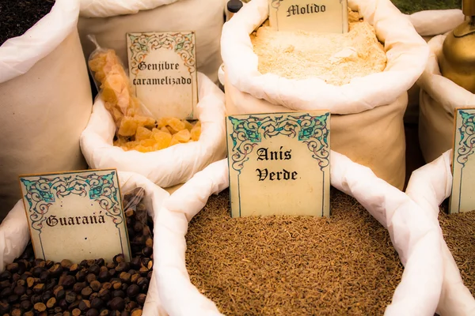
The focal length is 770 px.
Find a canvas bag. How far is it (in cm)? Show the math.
Position in the image: (169, 156)
Opposite edges: (84, 155), (225, 131)
Size in pixels = sqrt((225 - 84)^2 + (155 - 131)^2) = 143 px
True size ≈ 19.2 cm
Distance = focal length * true size / size in pixels = 770 * 19.2 / 143 = 103.4 cm
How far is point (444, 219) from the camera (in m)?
0.909
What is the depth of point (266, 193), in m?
0.902
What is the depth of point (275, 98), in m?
0.919
